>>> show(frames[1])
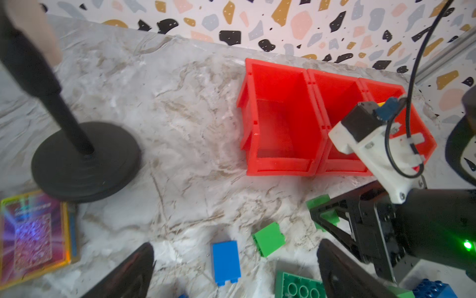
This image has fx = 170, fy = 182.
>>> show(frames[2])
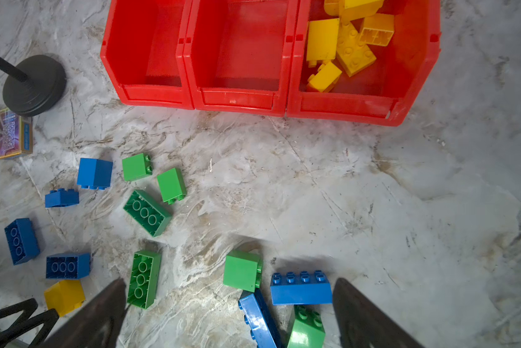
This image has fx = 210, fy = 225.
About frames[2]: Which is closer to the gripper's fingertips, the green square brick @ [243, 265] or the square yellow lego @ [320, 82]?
The green square brick.
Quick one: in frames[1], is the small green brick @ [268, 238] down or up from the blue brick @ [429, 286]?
Up.
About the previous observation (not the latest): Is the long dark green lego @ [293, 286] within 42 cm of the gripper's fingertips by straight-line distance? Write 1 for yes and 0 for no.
1
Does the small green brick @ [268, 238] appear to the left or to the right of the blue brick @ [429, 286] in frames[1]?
Left.
